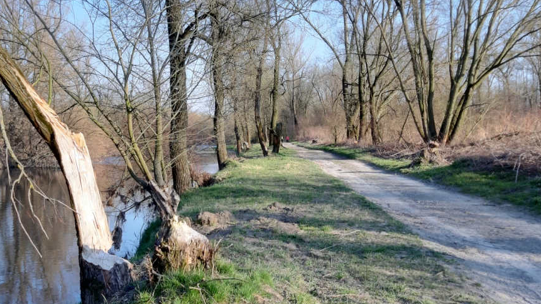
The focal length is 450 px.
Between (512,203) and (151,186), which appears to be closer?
(151,186)

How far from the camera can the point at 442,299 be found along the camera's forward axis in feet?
15.5

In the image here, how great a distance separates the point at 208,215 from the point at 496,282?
464 centimetres

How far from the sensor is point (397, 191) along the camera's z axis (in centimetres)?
1208

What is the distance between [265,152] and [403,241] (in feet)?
61.9

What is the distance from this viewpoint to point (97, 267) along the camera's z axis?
4923 millimetres

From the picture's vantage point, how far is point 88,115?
8.20 metres

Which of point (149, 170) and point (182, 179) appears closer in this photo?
point (149, 170)

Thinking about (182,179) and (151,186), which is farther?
(182,179)

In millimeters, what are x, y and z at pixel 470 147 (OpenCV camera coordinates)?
(7078, -150, 16762)

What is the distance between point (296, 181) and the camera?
13.4 metres

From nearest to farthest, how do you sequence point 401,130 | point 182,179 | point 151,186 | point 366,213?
point 151,186
point 366,213
point 182,179
point 401,130

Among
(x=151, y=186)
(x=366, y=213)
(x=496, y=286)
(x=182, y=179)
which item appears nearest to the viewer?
(x=496, y=286)

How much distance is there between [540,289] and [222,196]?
773cm

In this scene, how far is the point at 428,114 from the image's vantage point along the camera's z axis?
20.2 meters

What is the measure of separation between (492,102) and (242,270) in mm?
20291

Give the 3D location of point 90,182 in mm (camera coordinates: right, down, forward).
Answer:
(-2209, 373, 5366)

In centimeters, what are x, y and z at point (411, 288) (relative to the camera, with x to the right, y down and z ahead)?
(153, 149, 500)

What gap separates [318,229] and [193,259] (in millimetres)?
3462

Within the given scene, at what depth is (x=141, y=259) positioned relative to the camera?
6156 millimetres

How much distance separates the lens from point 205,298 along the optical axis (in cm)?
400

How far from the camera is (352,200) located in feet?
34.0

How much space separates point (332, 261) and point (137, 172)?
945cm
